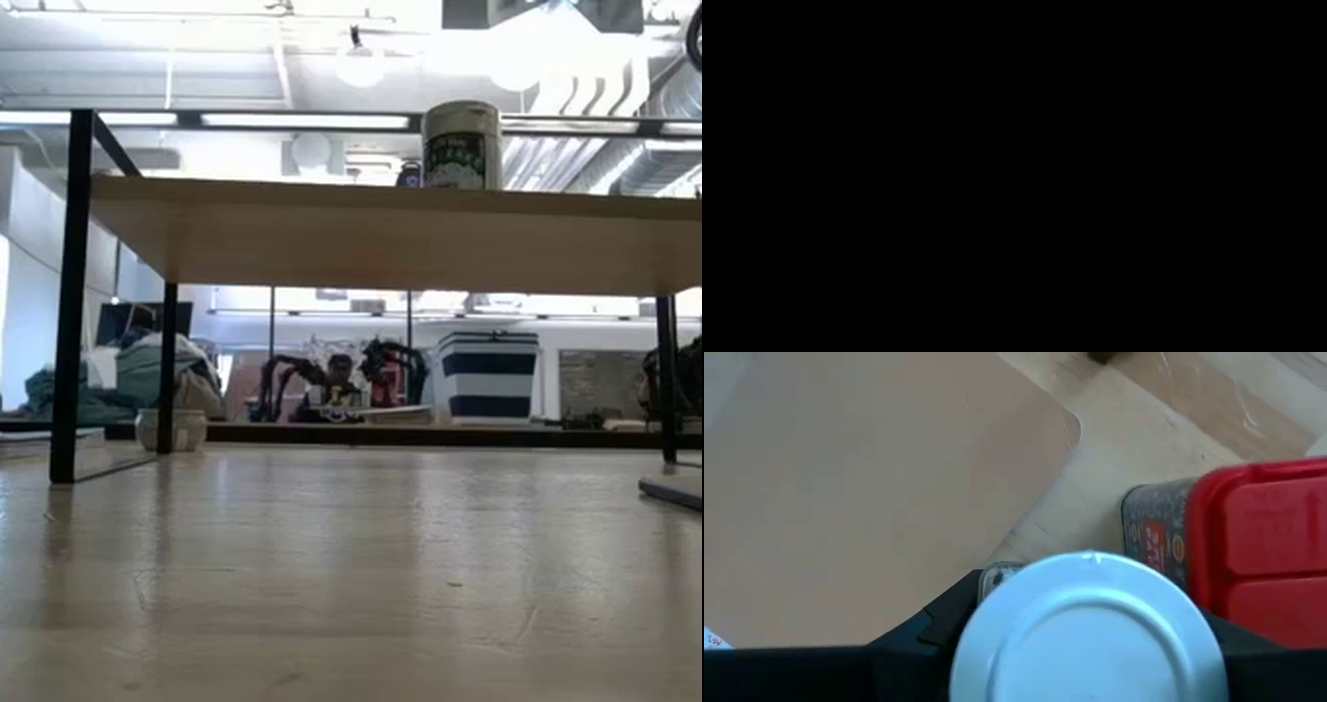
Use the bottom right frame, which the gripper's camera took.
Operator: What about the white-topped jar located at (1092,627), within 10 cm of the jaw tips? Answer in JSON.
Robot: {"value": true}
